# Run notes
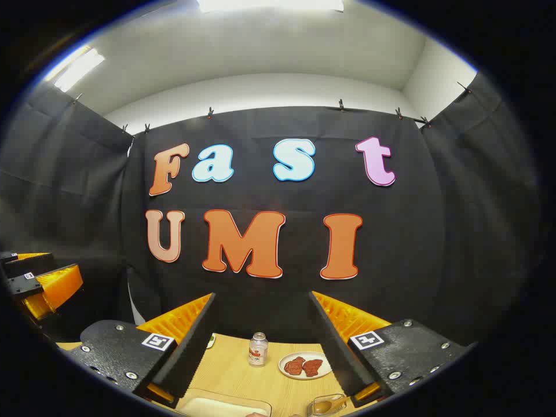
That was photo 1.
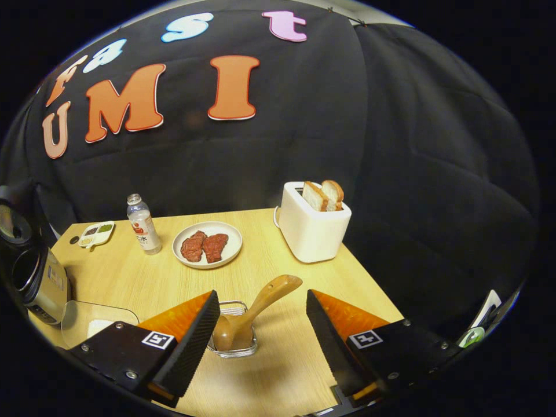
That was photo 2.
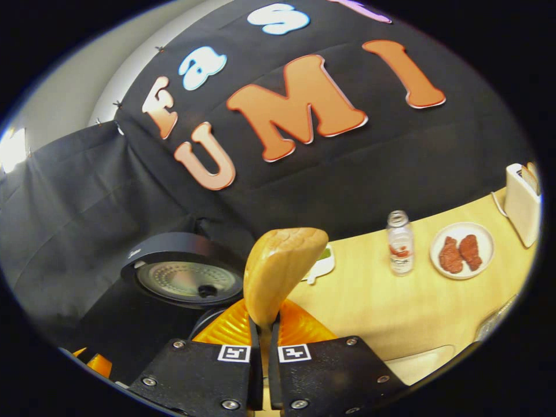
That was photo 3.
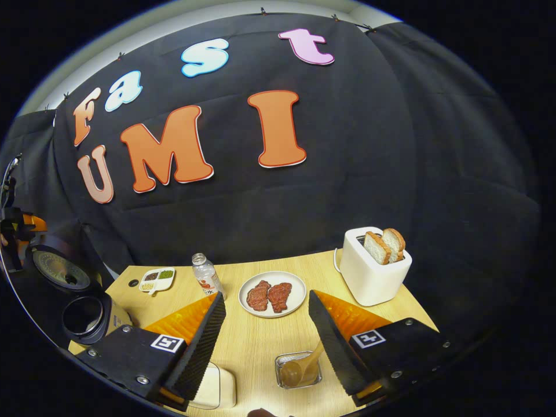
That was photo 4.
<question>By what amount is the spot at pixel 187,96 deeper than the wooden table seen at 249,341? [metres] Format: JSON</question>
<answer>{"answer_m": 0.149}</answer>
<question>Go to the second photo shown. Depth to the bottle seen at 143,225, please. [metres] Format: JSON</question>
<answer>{"answer_m": 0.380}</answer>
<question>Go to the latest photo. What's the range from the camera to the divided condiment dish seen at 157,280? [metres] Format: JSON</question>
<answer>{"answer_m": 0.566}</answer>
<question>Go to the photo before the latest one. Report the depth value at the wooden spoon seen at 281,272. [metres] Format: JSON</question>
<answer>{"answer_m": 0.083}</answer>
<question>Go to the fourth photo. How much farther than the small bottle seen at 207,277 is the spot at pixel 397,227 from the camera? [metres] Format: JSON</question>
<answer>{"answer_m": 0.308}</answer>
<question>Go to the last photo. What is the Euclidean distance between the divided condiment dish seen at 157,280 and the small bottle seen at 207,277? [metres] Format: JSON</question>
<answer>{"answer_m": 0.335}</answer>
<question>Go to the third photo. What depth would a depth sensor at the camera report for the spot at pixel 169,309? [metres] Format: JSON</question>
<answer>{"answer_m": 0.843}</answer>
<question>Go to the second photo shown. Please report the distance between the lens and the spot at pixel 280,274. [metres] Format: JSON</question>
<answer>{"answer_m": 0.414}</answer>
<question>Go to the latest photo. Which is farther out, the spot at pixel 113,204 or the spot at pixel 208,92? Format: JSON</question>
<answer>{"answer": "spot at pixel 113,204"}</answer>
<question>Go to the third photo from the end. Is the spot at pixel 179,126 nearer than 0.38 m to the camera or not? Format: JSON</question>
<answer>{"answer": false}</answer>
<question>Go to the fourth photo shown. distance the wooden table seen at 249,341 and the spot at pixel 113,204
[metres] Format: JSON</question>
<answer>{"answer_m": 0.831}</answer>
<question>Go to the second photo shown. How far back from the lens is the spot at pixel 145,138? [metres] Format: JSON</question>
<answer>{"answer_m": 0.483}</answer>
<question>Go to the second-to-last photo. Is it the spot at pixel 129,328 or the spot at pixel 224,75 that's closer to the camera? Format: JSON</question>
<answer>{"answer": "spot at pixel 224,75"}</answer>
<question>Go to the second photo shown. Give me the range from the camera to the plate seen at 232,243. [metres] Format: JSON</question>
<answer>{"answer_m": 0.500}</answer>
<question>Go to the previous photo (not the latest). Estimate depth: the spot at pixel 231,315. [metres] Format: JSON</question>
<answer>{"answer_m": 0.097}</answer>
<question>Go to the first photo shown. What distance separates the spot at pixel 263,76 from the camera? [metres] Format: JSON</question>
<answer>{"answer_m": 1.034}</answer>
